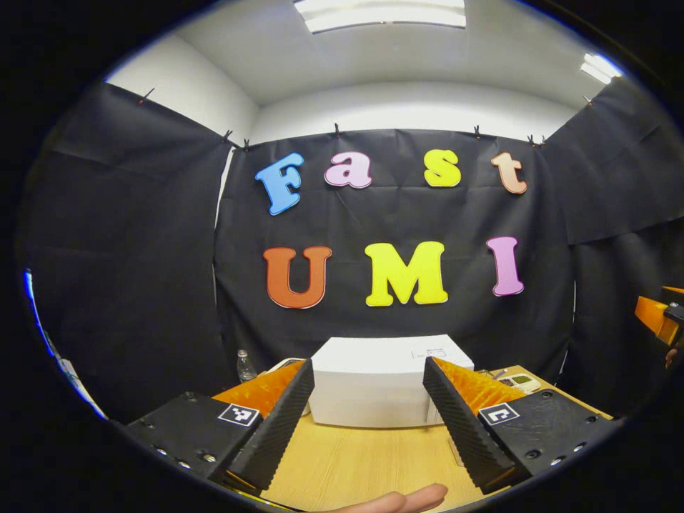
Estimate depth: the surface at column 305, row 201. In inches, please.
About 41.7 in from the camera.
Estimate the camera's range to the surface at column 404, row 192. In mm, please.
That's 984 mm.
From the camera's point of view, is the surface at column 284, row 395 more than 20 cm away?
no
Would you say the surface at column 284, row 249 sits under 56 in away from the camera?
yes
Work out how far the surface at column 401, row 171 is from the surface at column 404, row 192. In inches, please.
It comes to 5.3 in.
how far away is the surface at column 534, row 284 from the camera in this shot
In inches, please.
Somewhere near 29.8 in.
